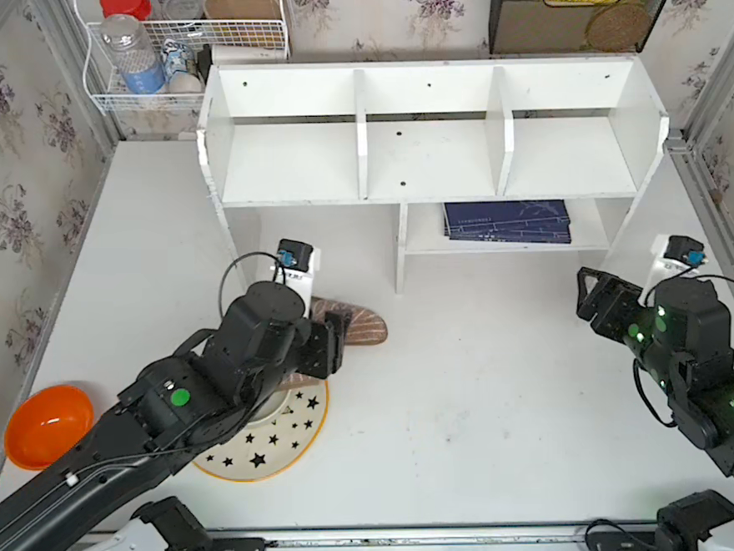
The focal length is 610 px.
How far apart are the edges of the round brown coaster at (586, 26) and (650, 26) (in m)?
0.103
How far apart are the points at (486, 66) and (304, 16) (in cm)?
40.8
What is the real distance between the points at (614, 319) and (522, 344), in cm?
25.8
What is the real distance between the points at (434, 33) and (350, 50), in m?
0.157
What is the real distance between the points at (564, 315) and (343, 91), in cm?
50.2
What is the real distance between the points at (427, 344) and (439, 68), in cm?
41.8
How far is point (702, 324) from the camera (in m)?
0.570
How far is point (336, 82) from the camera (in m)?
0.824
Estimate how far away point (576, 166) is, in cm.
85.0
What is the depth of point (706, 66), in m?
1.165
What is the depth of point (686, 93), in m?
1.211
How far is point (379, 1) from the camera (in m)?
1.067
